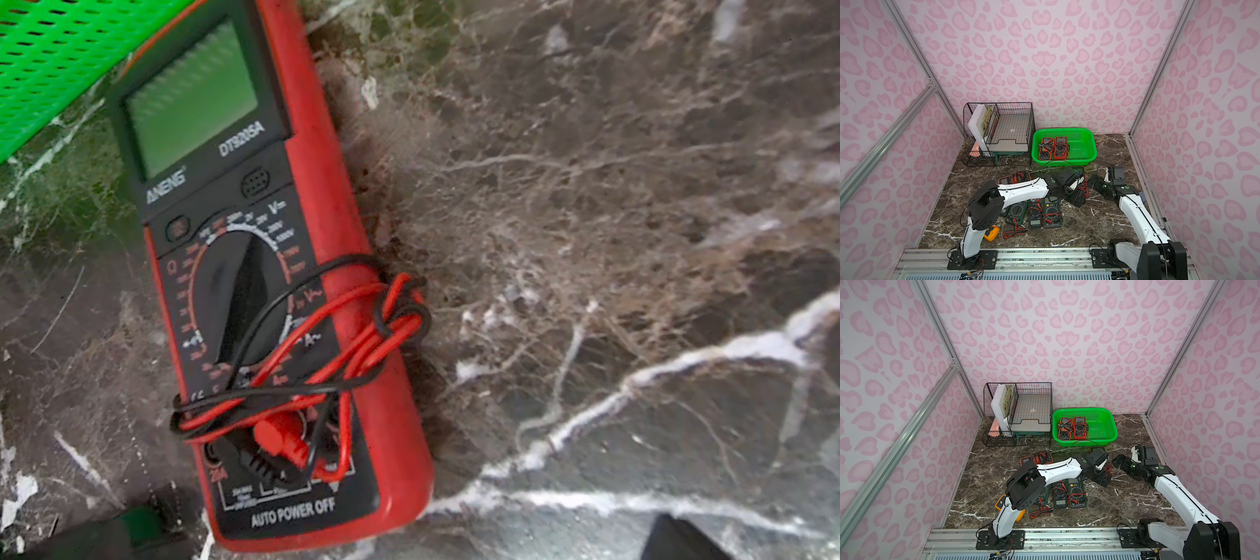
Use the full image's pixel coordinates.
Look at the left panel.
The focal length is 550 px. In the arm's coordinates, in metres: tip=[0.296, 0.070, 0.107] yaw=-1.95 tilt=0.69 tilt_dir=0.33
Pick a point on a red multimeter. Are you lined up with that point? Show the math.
Red multimeter: pixel (276, 277)
Going straight down, the gripper lands at: (525, 420)
Error right in the picture ≈ -0.075 m
Error up in the picture ≈ 0.042 m
Picture right, in the arm's axes = (cos(yaw), sin(yaw)) = (cos(-1.95), sin(-1.95)) = (-0.370, -0.929)
Picture up, in the arm's axes = (-sin(yaw), cos(yaw)) = (0.929, -0.370)
Move = error right × picture right + error up × picture up = -0.075 × (-0.370, -0.929) + 0.042 × (0.929, -0.370) = (0.067, 0.054) m
New position = tip + move = (0.296, 0.070) + (0.067, 0.054) = (0.363, 0.124) m
Length of the move = √(0.067² + 0.054²) = 0.086 m
Lined up (within 0.02 m)? 0.086 ≥ 0.02, so no
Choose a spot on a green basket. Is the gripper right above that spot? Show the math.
Green basket: pixel (84, 5)
Going straight down, the gripper lands at: (525, 420)
Error right in the picture ≈ -0.151 m
Error up in the picture ≈ 0.138 m
Picture right, in the arm's axes = (cos(yaw), sin(yaw)) = (cos(-1.95), sin(-1.95)) = (-0.370, -0.929)
Picture up, in the arm's axes = (-sin(yaw), cos(yaw)) = (0.929, -0.370)
Move = error right × picture right + error up × picture up = -0.151 × (-0.370, -0.929) + 0.138 × (0.929, -0.370) = (0.184, 0.089) m
New position = tip + move = (0.296, 0.070) + (0.184, 0.089) = (0.480, 0.159) m
Length of the move = √(0.184² + 0.089²) = 0.204 m
Lined up (within 0.02 m)? 0.204 ≥ 0.02, so no
